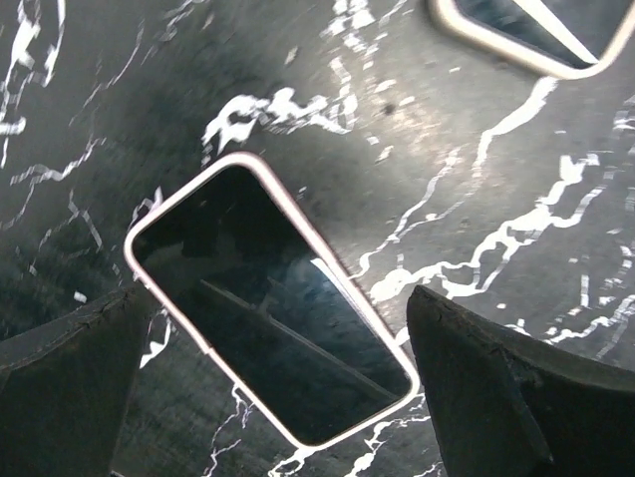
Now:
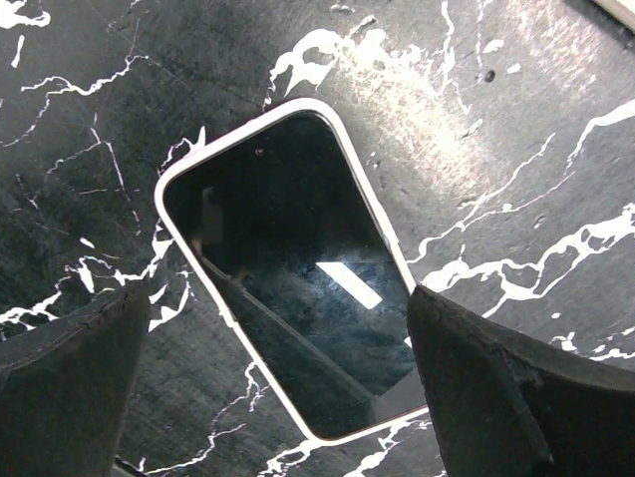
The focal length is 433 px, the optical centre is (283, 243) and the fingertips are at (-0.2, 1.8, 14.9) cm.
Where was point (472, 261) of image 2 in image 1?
[411, 268]
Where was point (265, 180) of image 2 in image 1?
[213, 224]
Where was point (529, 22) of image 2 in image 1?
[411, 62]
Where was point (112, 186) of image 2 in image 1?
[92, 246]
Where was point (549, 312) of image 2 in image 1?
[495, 303]
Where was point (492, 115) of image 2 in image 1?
[398, 141]
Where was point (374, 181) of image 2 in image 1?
[308, 211]
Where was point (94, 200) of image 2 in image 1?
[80, 260]
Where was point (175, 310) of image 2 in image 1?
[162, 345]
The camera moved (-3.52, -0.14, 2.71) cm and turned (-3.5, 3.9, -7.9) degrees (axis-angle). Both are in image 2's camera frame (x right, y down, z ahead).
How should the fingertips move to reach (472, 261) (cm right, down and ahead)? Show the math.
In image 1: (411, 268)
Lens distortion: small
Corrected for the turn = (411, 268) rotated by (3.5, -3.9, 7.9) degrees = (377, 256)
Parallax in x = 377 - 472 = -95 px
Pixels from centre = 377 - 283 = 94 px
Depth = (focal length × move right - pixels from centre × move ahead) / parallax = (433 × (-3.52) - 94 × 2.71) / (-95) = (-1524.16 - 254.74) / (-95) = -1778.9 / (-95) = 18.7 cm
Right of the camera = (x - centre x) × depth / focal length = (472 - 283) × 18.7 / 433 = 8.2 cm
Down from the camera = (y - centre y) × depth / focal length = (261 - 243) × 18.7 / 433 = 0.8 cm
From the fingertips = (right, down, depth) - fingertips = (8.2, 0.8, 18.7) - (-0.2, 1.8, 14.9) = (8.4, -1.0, 3.8) cm
Would closing now pinch that exact spot? no
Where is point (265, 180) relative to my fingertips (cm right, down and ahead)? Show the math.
In image 1: (213, 224)
Lens distortion: small
Corrected for the turn = (213, 224) rotated by (3.5, -3.9, 7.9) degrees = (187, 185)
Parallax in x = 187 - 265 = -78 px
Pixels from centre = 187 - 283 = -96 px
Depth = (focal length × move right - pixels from centre × move ahead) / parallax = (433 × (-3.52) - (-96) × 2.71) / (-78) = (-1524.16 - (-260.16)) / (-78) = -1264 / (-78) = 16.2 cm
Right of the camera = (x - centre x) × depth / focal length = (265 - 283) × 16.2 / 433 = -0.7 cm
Down from the camera = (y - centre y) × depth / focal length = (180 - 243) × 16.2 / 433 = -2.4 cm
From the fingertips = (right, down, depth) - fingertips = (-0.7, -2.4, 16.2) - (-0.2, 1.8, 14.9) = (-0.5, -4.2, 1.3) cm
Would closing now pinch that exact spot? no
